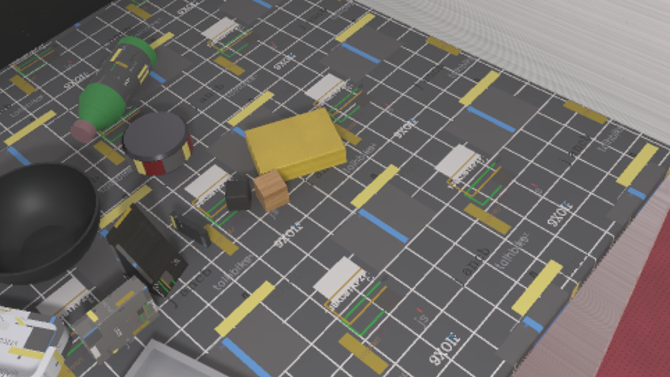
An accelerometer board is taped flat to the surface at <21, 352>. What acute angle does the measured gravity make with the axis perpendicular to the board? 0°.
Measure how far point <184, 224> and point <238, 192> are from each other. 7 cm.
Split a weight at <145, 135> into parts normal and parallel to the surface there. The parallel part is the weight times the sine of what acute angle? 0°.
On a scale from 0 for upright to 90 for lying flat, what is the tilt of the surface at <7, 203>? 29°.
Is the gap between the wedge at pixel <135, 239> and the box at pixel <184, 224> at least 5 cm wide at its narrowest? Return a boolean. False
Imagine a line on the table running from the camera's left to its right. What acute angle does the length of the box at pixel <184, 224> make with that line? 34°.
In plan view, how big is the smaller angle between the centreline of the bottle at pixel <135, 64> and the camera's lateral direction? 74°.
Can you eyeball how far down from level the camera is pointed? 50°.
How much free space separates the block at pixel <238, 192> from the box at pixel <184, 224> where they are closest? 5 cm.
